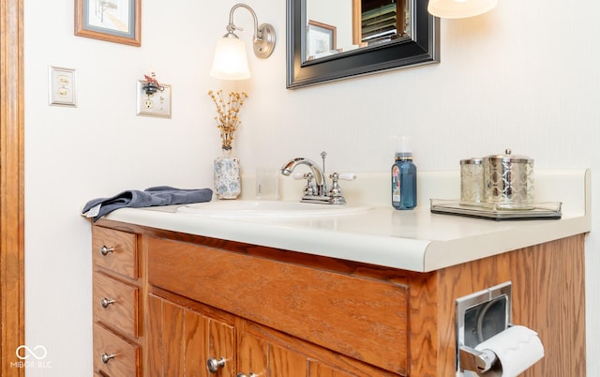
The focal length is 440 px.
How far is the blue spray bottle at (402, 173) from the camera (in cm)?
113.0
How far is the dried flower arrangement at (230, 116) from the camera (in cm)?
173.0
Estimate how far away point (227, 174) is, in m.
1.63
